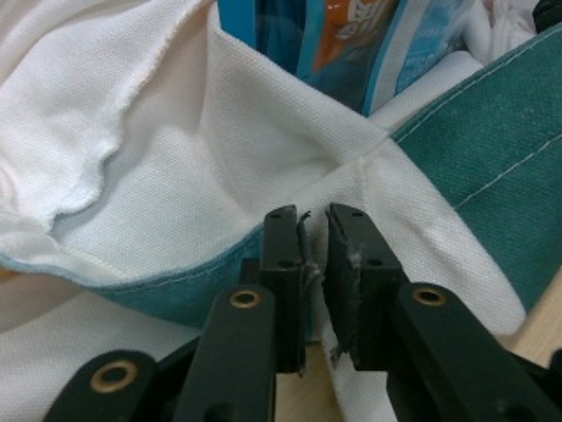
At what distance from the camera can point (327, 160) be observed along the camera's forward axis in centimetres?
13.7

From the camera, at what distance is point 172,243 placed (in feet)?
0.543

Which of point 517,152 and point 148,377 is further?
point 517,152

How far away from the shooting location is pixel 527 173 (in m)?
0.152

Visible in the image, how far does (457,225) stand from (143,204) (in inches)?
5.10

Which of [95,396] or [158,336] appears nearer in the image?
[95,396]

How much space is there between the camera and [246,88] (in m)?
0.126

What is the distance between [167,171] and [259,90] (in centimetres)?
7.4

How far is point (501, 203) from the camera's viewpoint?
0.501 feet

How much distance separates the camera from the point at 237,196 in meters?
0.166

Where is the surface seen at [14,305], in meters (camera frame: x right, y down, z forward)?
(-0.105, 0.037, 0.150)

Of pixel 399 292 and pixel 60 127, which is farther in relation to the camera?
pixel 60 127

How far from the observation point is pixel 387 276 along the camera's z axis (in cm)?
7.4

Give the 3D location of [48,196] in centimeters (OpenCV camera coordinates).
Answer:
(-10.4, -0.7, 17.0)

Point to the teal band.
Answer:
(515, 167)

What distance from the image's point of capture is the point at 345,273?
0.082 metres

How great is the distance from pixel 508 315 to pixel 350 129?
0.077 meters

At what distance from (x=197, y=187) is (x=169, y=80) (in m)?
0.052
